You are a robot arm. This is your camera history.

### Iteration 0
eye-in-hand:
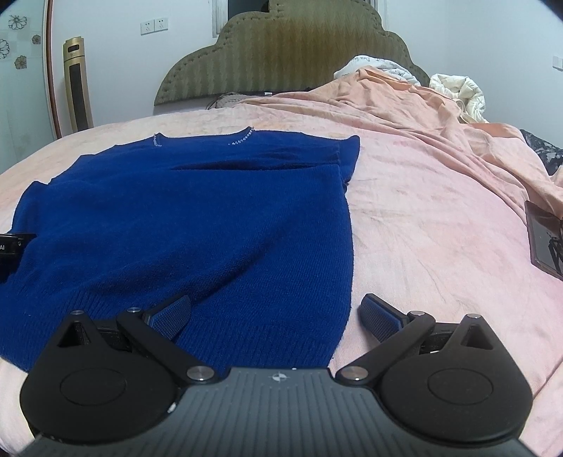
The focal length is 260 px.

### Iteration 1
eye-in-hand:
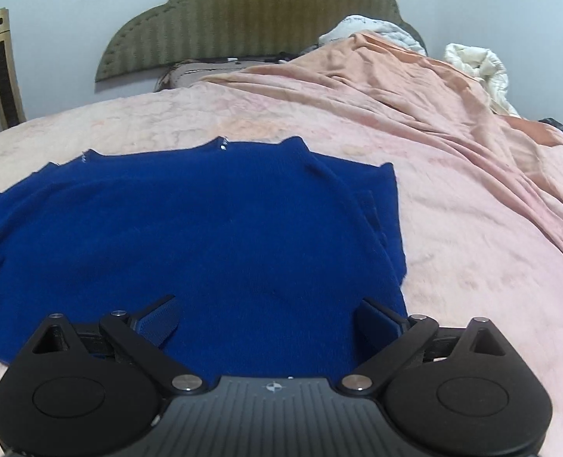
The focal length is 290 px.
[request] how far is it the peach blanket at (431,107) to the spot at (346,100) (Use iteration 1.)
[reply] About 19.0 centimetres.

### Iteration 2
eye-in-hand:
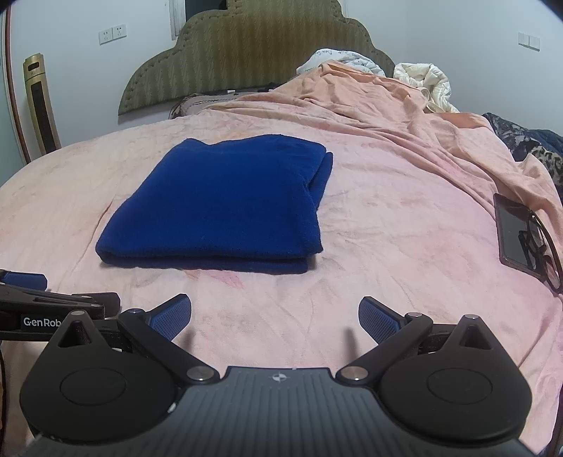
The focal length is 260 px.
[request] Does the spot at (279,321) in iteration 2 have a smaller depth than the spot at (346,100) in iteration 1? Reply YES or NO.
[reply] YES.
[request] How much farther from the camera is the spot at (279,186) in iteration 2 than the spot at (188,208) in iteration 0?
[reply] 4.9 centimetres.
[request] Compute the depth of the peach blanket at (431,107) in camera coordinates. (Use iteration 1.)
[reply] About 46.7 centimetres.
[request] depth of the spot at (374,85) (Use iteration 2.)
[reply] About 64.9 centimetres.
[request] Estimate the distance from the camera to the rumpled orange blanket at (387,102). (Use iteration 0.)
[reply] About 60.9 centimetres.
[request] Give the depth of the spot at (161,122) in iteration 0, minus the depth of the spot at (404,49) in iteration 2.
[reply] -103.8 centimetres.
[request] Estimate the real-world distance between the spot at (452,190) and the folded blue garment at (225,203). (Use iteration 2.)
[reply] About 30.5 centimetres.
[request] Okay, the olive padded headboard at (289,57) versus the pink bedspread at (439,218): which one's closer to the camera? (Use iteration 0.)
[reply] The pink bedspread.
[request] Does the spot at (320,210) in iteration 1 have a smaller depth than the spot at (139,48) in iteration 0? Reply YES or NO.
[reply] YES.
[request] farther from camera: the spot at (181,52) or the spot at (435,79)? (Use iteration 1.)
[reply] The spot at (181,52).
